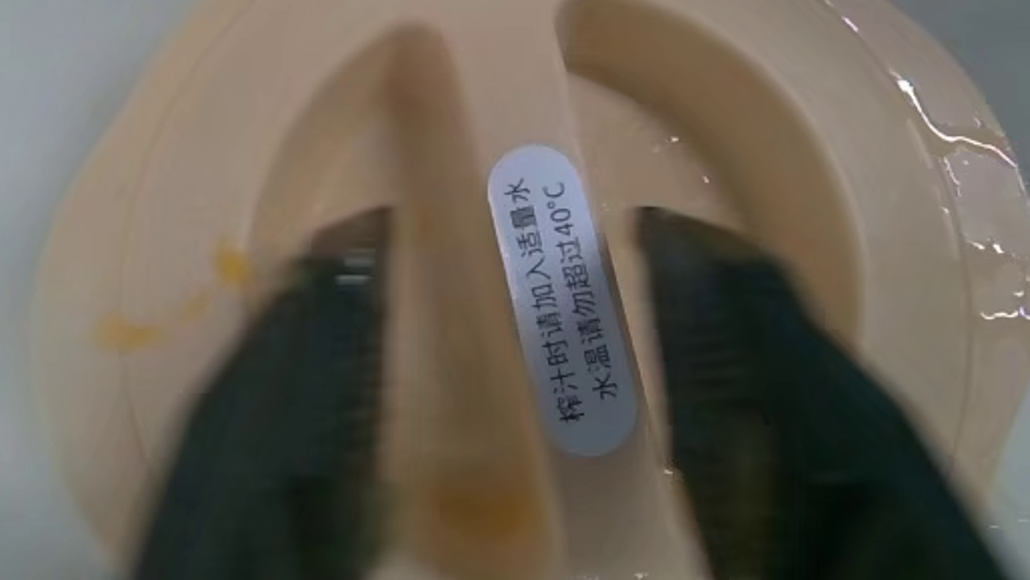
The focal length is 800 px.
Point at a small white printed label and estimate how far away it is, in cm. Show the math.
Location: (563, 300)
Edges: (525, 147), (603, 455)
Span in the image = √((603 − 525)² + (455 − 147)²) = 318 px
Physical span ≈ 3.9 cm
Depth = focal length × physical span / span in the image = 800 × 3.9 / 318 = 9.8 cm
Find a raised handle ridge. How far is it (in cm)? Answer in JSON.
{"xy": [488, 91], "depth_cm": 10.7}
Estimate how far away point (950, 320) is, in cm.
10.4
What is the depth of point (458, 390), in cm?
11.4
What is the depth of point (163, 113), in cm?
10.8
